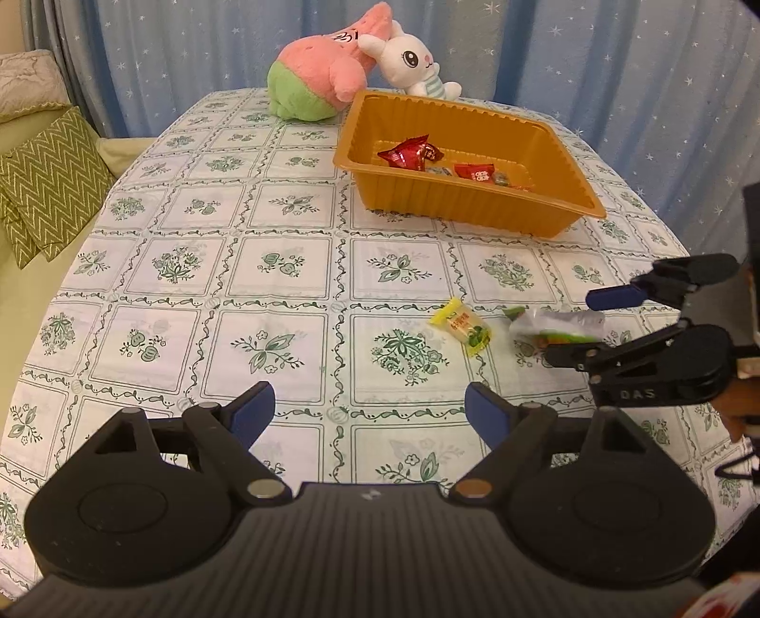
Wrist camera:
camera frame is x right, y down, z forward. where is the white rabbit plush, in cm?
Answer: (7.3, -36.3, 44.8)
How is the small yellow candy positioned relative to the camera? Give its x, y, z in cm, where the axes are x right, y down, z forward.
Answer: (6.5, 1.9, 24.9)
